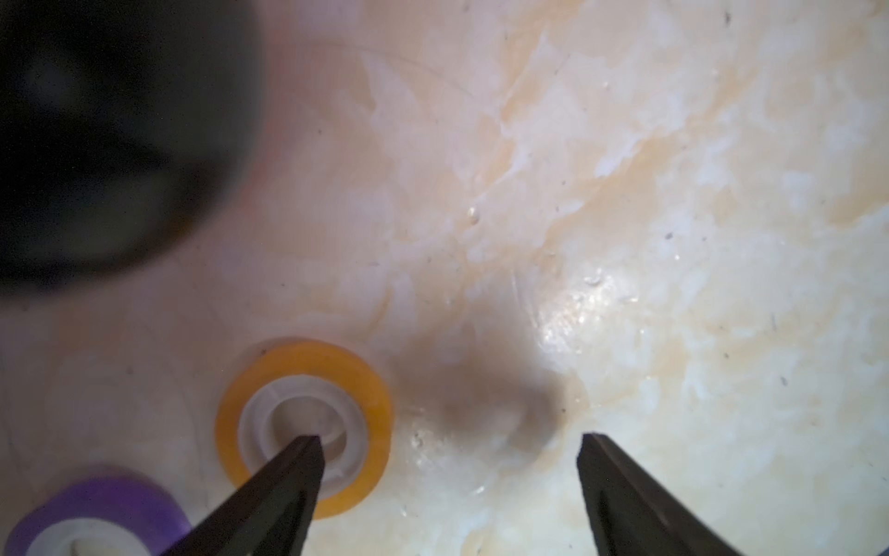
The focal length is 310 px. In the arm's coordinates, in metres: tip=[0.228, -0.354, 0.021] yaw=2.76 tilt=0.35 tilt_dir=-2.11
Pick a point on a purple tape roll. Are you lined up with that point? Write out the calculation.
Purple tape roll: at (122, 501)
Spot straight below the gripper: (446, 427)
Gap right in the picture ≈ -0.104 m
Gap up in the picture ≈ -0.018 m
Picture right, in the arm's axes = (cos(yaw), sin(yaw)) = (cos(2.76), sin(2.76)) = (-0.928, 0.372)
Picture up, in the arm's axes = (-sin(yaw), cos(yaw)) = (-0.372, -0.928)
Move = gap right · picture right + gap up · picture up = -0.104 · (-0.928, 0.372) + (-0.018) · (-0.372, -0.928) = (0.103, -0.022) m
Goal = tip + move = (0.228, -0.354) + (0.103, -0.022) = (0.331, -0.376) m
Length of the move = √(0.103² + (-0.022)²) = 0.105 m
Lined up (within 0.02 m)? 0.105 ≥ 0.02, so no
